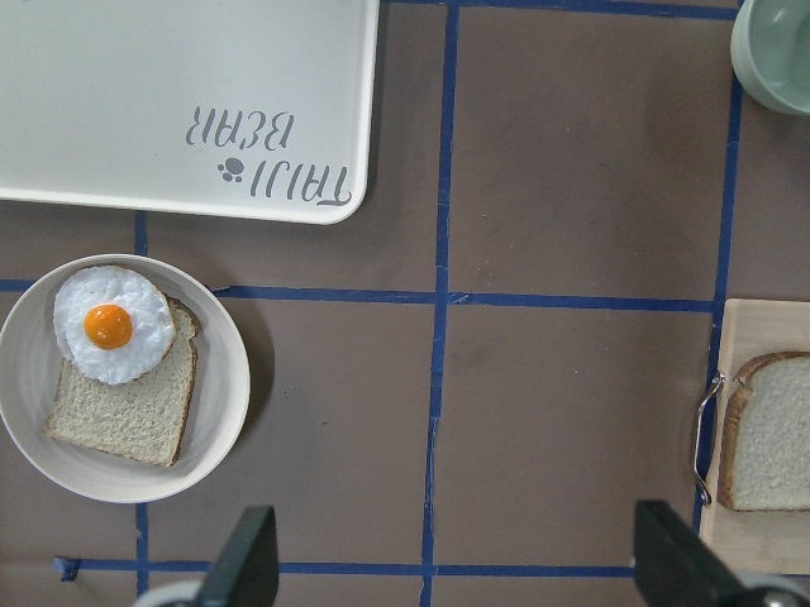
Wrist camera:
What distance along the pointing axis separates the jaws from the bread at pixel x=766, y=424? 31.7 centimeters
how far ahead along the gripper direction is the plate at pixel x=94, y=474 30.1 centimeters
Which direction and how far sideways to align the fingertips with the plate at pixel x=94, y=474? 26.5 centimeters left
side-to-side offset of the bread at pixel x=766, y=424 from fingertips 28.2 centimeters right
